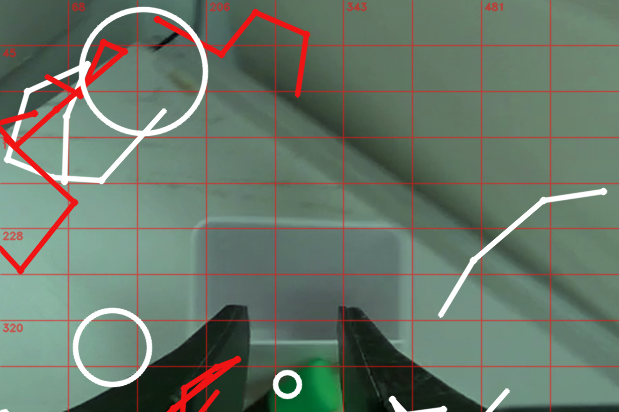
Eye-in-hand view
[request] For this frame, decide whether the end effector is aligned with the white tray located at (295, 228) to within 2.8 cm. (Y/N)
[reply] N
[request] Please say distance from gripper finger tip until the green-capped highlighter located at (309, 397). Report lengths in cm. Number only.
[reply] 11.2
